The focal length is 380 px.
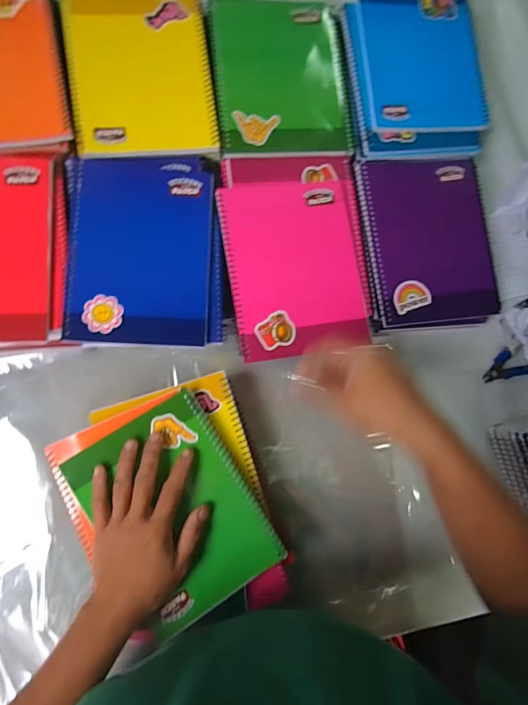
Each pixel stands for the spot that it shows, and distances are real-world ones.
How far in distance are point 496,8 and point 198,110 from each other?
47.6cm

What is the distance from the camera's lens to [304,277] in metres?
0.432

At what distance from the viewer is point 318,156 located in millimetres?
454

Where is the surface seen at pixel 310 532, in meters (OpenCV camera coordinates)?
(0.053, 0.209, 0.438)

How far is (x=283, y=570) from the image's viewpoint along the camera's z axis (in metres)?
0.405

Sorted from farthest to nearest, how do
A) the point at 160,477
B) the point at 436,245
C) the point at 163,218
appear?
the point at 436,245 → the point at 163,218 → the point at 160,477

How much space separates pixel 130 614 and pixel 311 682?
0.567ft

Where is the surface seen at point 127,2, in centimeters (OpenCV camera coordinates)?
(-15.9, -40.7, 44.3)

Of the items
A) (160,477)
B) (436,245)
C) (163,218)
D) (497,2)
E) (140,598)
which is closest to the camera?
(140,598)

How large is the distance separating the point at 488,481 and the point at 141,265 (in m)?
0.379

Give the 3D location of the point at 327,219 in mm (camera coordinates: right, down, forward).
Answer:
(73, -153, 443)

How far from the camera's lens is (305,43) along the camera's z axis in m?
0.477

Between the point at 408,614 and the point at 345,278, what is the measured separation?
403 millimetres

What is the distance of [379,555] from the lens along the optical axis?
1.484 feet

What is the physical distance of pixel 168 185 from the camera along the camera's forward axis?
417 mm

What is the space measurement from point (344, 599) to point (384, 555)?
7.0 centimetres

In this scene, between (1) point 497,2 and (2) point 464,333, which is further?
(1) point 497,2

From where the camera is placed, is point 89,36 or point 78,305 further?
point 89,36

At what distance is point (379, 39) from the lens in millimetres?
475

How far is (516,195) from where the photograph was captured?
1.639 ft

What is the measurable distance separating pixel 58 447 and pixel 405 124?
21.30 inches

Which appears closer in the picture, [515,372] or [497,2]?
[515,372]

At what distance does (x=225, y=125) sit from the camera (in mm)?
438
